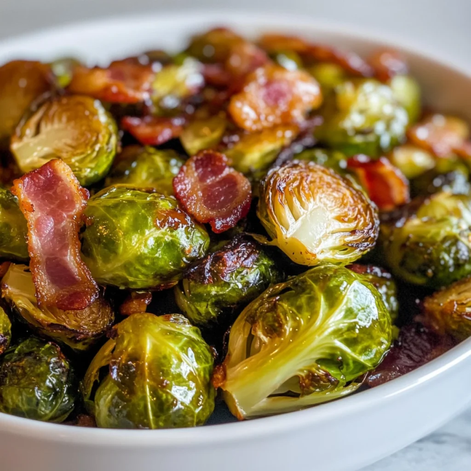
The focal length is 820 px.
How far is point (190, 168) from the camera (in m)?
0.207
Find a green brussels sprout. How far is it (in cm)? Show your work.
Pixel: (304, 343)
Endpoints: (223, 395), (379, 294)
Apparent span = √((379 - 223)² + (395 - 294)²) = 186 px
Physical span ≈ 4.1 cm
Distance = focal length · physical span / apparent span = 820 · 4.1 / 186 = 18.1 cm
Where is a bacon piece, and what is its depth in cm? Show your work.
Pixel: (55, 235)
Endpoints: (45, 164), (67, 308)
Apparent span = √((67 - 45)² + (308 - 164)²) = 146 px
Physical span ≈ 3.3 cm
Distance = focal length · physical span / apparent span = 820 · 3.3 / 146 = 18.5 cm
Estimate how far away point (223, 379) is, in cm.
17.9
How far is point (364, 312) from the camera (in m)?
0.185
